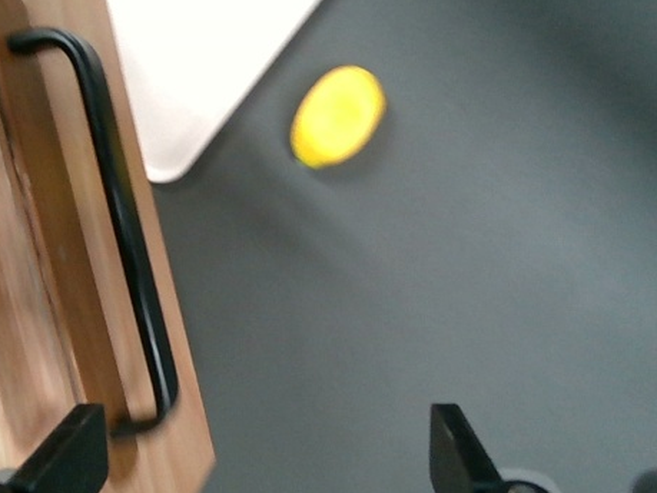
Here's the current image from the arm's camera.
How far do you reckon the surface at (181, 126) is from the yellow lemon at (337, 116)? Answer: 142 mm
How far do you reckon the surface at (427, 222) is from the surface at (120, 377)? Answer: 326 mm
How far do you reckon the surface at (55, 390) is from the surface at (518, 45)? Answer: 406 mm
How far do you reckon the surface at (581, 489) is from the surface at (218, 323)? Answer: 353 mm
How far into the scene is the yellow lemon at (337, 116), counting from the camera? Answer: 414 mm
From this vantage point, how far off is the surface at (581, 489)? Answer: 502 mm
